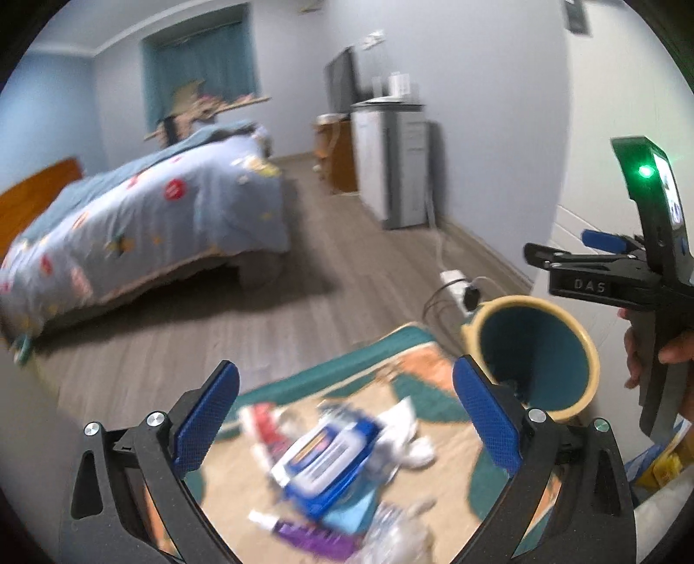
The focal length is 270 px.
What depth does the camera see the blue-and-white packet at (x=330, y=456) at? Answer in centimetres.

25.6 cm or so.

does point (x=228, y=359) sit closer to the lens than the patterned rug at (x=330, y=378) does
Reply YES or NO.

NO

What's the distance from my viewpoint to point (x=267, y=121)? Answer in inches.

Maybe 105.5 in.

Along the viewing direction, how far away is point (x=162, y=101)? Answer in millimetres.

It's roughly 2152 mm from the lens.

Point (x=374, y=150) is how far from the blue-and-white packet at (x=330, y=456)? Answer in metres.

My estimate is 1.160 m.

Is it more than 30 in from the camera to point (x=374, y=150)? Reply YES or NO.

YES

